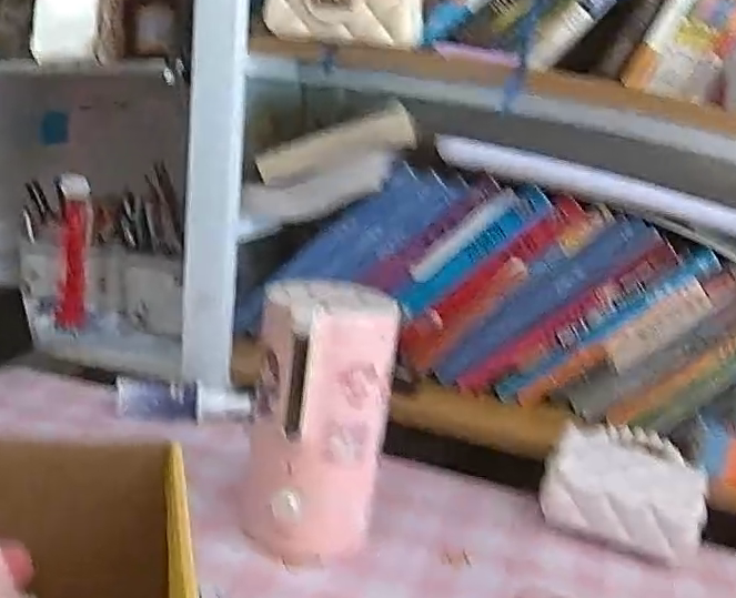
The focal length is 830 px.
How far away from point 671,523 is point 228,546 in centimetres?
30.7

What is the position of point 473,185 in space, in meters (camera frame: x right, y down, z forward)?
(0.092, -0.098, 0.706)

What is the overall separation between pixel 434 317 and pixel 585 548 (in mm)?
245

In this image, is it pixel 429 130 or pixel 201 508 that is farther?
pixel 429 130

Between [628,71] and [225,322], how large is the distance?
15.80 inches

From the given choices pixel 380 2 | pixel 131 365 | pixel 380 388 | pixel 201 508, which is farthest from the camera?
pixel 131 365

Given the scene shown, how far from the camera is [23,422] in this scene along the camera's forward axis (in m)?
0.63

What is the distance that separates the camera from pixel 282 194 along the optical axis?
0.70m

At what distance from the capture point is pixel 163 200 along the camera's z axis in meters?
0.91

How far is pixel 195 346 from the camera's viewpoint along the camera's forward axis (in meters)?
0.70

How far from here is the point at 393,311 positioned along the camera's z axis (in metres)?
0.48

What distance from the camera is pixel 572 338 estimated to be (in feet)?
2.29

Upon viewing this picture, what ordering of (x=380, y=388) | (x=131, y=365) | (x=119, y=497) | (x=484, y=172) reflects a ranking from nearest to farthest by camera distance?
(x=119, y=497) < (x=380, y=388) < (x=484, y=172) < (x=131, y=365)

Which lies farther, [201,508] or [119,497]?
[201,508]

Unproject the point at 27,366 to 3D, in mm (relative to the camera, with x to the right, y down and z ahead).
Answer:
(-338, 62, 778)

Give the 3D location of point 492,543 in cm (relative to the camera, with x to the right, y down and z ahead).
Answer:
(8.9, 16.2, 55.0)

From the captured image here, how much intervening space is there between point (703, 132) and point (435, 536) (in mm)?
402

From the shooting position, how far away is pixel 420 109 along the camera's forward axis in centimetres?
74.5

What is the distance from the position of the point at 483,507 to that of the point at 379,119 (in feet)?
1.07

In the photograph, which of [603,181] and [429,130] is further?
[429,130]

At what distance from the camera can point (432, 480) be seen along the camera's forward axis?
631 mm

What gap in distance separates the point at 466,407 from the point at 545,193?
0.19 m

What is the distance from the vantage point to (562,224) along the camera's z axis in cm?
68.6
